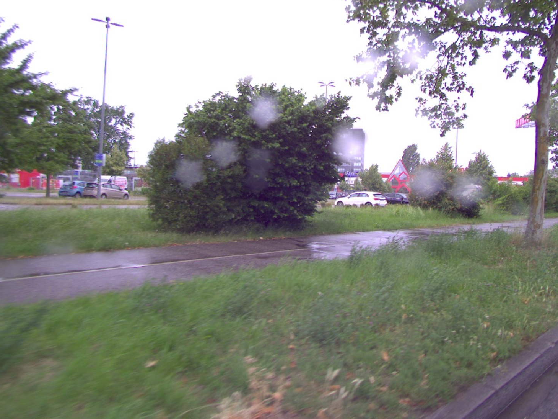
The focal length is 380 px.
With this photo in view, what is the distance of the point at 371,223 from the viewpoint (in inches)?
678

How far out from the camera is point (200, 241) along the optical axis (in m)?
9.93

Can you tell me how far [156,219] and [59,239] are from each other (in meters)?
3.43

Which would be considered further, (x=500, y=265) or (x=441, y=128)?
(x=441, y=128)

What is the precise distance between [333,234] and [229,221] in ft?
11.5

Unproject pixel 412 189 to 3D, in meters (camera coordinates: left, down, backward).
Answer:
(-8.10, -1.17, -22.64)

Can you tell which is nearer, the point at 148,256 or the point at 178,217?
the point at 148,256

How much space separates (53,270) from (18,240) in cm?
263

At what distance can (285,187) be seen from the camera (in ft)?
40.0

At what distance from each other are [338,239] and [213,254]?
447 centimetres

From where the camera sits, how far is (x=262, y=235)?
11504 mm

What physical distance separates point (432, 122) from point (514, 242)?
517 cm

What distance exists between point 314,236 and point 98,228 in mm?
6265

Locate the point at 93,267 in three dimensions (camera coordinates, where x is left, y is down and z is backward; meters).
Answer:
(3.21, 0.97, -6.75)

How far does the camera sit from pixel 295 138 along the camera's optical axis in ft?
40.1

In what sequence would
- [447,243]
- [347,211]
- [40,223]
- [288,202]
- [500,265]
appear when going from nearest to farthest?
1. [500,265]
2. [447,243]
3. [40,223]
4. [288,202]
5. [347,211]

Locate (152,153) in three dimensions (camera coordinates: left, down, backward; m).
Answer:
(3.82, -1.62, -11.59)

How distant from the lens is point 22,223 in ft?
35.9

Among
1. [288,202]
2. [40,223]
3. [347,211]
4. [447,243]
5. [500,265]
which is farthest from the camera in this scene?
[347,211]

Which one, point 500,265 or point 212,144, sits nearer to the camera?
point 500,265

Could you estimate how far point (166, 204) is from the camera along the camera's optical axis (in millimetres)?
11209

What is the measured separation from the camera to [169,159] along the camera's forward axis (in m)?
11.2

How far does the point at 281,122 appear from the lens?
1144cm
